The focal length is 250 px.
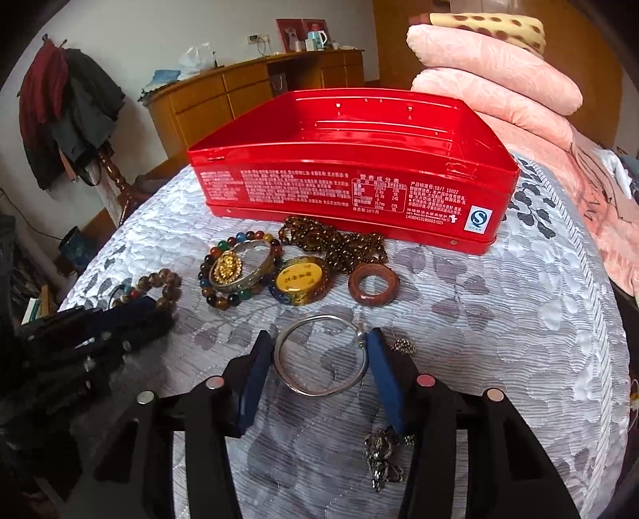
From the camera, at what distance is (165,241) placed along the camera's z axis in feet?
0.66

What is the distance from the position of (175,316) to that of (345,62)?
8.954ft

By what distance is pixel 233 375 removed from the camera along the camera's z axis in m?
0.08

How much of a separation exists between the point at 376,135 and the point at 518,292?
27.4 centimetres

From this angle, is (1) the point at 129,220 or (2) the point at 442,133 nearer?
(1) the point at 129,220

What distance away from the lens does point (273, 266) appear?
15.7 centimetres

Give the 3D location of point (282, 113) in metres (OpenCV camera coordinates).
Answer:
(-0.051, -0.219, 0.286)

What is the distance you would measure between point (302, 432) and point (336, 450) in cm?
1.8

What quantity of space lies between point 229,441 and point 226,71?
5.854ft

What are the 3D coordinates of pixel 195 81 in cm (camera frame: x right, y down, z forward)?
(-74.1, -113.8, 99.0)

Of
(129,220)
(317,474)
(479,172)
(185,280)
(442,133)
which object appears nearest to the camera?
(317,474)

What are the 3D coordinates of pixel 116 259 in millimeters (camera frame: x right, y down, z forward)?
(-219, -14, 199)

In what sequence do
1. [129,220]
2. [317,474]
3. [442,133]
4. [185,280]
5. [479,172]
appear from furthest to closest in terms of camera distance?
[442,133], [129,220], [185,280], [479,172], [317,474]

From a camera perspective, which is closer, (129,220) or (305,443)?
(305,443)

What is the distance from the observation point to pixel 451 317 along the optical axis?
12.4cm

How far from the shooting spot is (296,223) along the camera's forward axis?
6.63 inches

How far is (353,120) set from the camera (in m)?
0.30

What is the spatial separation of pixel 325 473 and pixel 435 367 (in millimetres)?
75

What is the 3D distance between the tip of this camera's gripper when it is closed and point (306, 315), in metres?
0.02

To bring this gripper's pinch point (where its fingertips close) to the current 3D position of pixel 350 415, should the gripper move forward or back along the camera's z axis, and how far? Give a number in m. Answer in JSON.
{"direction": "back", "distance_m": 0.029}

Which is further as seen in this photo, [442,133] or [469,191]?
[442,133]

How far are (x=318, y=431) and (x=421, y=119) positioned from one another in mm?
359

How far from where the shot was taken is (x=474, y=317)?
12.1 centimetres

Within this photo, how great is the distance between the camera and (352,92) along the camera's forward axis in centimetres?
27.0

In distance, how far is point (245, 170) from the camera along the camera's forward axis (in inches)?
6.28

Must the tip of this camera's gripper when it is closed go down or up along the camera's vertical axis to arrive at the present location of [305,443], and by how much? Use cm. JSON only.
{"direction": "down", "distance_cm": 4.3}

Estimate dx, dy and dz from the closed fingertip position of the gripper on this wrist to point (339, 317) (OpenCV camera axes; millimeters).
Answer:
(10, -11, 6)
